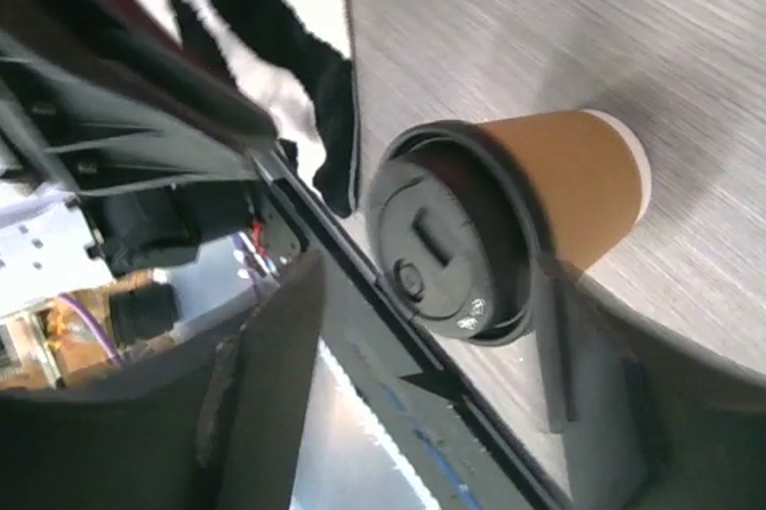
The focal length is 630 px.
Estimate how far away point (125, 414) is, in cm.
5.6
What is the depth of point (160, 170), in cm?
25.7
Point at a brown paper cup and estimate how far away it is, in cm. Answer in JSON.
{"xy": [584, 162], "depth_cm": 23.5}
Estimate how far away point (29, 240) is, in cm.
48.3
